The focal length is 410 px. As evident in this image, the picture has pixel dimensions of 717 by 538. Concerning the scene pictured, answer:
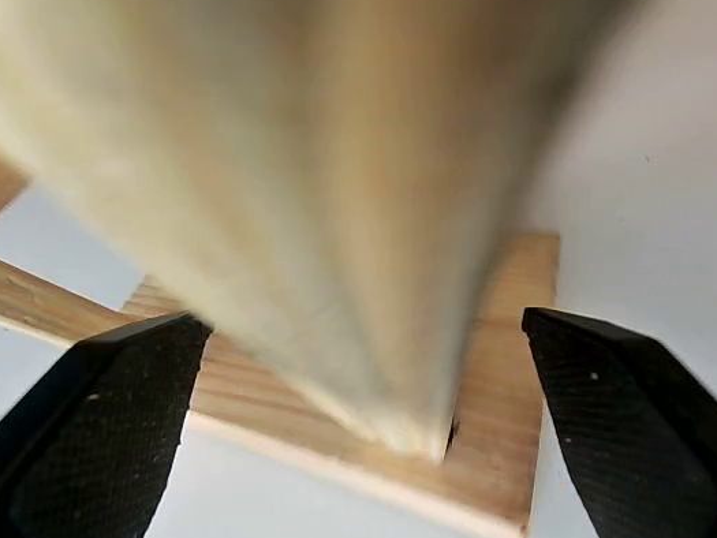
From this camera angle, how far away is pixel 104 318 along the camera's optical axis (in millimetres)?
137

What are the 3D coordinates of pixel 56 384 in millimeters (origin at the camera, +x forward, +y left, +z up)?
(60, 45, -17)

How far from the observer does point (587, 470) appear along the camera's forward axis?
0.243 ft

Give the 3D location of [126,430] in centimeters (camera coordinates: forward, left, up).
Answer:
(6.7, 3.9, -2.7)

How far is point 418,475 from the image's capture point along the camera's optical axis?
12.2 centimetres

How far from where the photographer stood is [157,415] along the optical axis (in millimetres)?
77

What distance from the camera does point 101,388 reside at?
0.06 meters

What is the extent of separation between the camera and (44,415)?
0.06 metres

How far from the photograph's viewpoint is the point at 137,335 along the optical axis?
7.4cm

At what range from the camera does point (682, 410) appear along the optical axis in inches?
2.26

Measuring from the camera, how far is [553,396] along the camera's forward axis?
0.09 m

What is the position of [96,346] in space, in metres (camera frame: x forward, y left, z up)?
(0.068, 0.044, -0.013)
